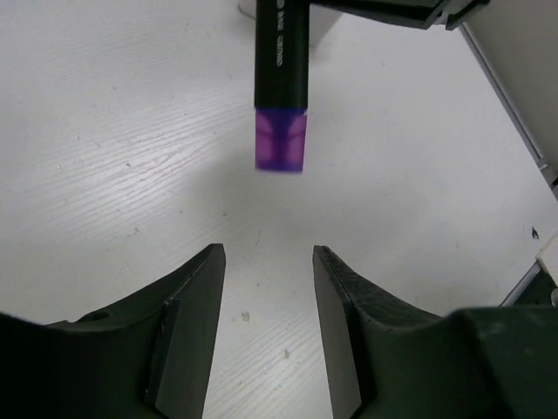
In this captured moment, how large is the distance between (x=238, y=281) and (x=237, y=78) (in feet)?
0.602

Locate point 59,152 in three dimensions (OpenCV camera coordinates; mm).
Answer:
(-158, -44, 241)

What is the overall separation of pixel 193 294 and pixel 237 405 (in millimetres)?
195

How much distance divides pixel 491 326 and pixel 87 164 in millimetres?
272

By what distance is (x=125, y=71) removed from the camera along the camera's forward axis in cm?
27.3

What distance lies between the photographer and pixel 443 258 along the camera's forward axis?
1.214ft

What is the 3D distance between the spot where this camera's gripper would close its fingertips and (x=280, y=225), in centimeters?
15.0

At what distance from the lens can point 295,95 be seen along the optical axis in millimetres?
159

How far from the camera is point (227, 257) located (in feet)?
0.897

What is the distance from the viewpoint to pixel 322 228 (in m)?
0.315

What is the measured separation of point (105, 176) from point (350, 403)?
9.34 inches

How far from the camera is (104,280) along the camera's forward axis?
0.770ft

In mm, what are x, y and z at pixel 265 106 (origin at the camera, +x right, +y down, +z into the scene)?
(-8, -51, 162)

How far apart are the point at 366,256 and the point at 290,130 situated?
19.8cm

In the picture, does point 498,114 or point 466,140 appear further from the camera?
point 498,114

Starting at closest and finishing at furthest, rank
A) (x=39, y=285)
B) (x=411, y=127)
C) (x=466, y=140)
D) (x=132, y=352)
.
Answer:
(x=132, y=352) → (x=39, y=285) → (x=411, y=127) → (x=466, y=140)

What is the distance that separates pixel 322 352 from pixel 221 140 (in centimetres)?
19.9

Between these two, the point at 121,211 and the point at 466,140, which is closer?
the point at 121,211

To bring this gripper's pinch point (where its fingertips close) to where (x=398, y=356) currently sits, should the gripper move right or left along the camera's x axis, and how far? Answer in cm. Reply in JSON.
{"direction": "right", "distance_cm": 2.3}

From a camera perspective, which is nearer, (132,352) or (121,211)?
(132,352)

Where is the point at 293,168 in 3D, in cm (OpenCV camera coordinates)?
(0.6, -2.3, 17.4)

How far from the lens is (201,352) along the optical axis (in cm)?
10.6

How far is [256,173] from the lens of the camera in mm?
301

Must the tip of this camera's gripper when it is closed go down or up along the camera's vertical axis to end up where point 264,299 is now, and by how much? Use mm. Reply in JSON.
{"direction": "down", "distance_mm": 53}

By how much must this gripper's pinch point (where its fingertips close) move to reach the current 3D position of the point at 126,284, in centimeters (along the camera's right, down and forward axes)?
(-10.3, 3.3, 9.0)

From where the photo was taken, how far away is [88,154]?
248mm

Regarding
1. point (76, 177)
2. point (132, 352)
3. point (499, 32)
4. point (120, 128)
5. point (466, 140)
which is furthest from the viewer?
point (499, 32)
